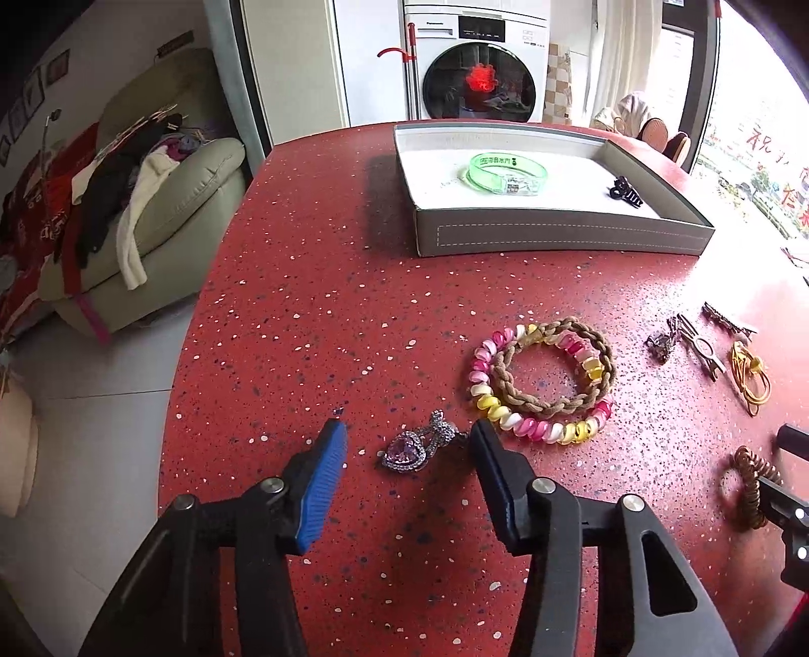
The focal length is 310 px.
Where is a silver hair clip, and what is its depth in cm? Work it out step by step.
Location: (408, 453)
Edge pixels: (387, 467), (449, 422)
Span in pixels = sqrt((449 - 387)^2 + (467 - 422)^2) = 77 px
Physical span ≈ 3.2 cm
Distance from the camera = focal length * physical span / span in pixels = 310 * 3.2 / 77 = 12.9 cm
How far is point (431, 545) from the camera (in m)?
0.104
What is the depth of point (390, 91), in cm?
96.9
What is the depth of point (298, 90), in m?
0.699
